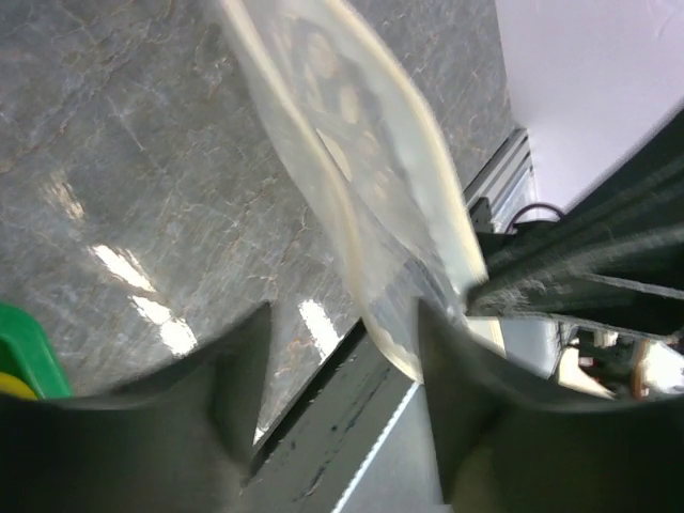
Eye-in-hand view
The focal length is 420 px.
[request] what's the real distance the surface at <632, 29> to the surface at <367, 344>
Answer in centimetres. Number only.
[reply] 54.3
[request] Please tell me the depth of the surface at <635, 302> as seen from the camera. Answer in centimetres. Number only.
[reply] 15.3
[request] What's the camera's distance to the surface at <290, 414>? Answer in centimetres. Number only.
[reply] 35.3
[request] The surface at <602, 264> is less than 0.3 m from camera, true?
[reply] Yes.
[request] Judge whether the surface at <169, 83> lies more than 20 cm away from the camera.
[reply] Yes.
